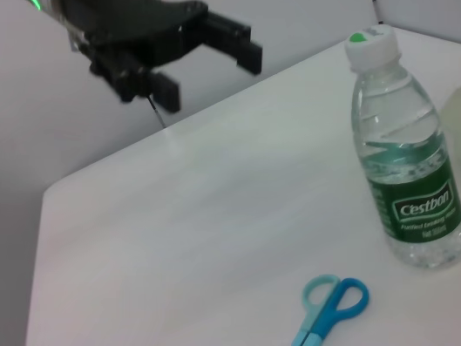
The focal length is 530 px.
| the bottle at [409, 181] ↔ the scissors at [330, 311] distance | 111 mm. |
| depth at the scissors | 380 mm. |
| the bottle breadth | 59 mm. |
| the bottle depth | 351 mm. |
